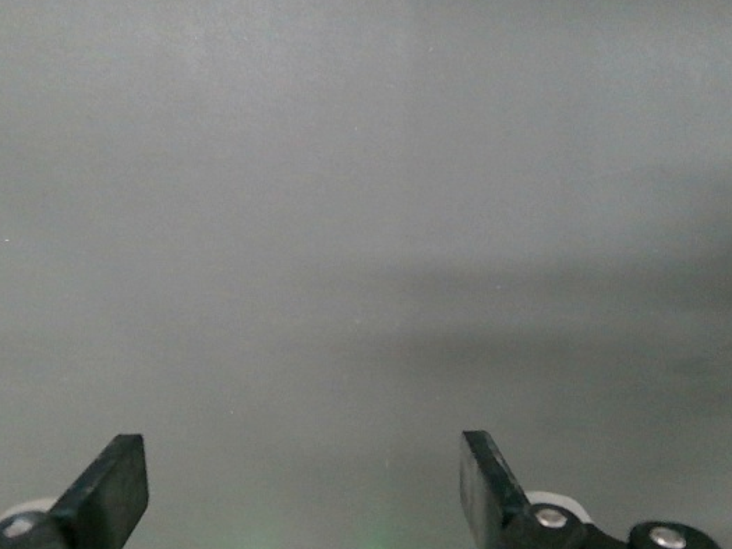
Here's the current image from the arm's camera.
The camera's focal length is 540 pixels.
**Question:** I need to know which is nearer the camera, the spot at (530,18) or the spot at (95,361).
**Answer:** spot at (530,18)

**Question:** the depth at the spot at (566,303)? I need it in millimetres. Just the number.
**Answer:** 606

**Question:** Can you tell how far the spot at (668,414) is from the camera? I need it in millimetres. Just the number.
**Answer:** 647

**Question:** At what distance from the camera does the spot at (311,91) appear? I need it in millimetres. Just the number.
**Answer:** 535

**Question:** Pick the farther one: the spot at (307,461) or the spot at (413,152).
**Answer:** spot at (307,461)

